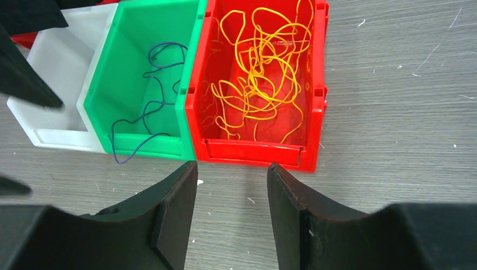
Input: how far in front of the tool tip is the red bin at pixel (255,149), along the approach
Measure in millimetres.
Output: Roughly 57 mm.
Input: Tell me the distance from the viewpoint to the green bin at pixel (151,22). Measure in millimetres.
Output: It's 308 mm away.
Input: gripper pushed 400 mm where it points... still short of the white bin at pixel (65,53)? Reply YES or NO.
Output: NO.
Input: If you want to line up with the white bin at pixel (65,53), is it a left or a right move?
Output: My answer: left.
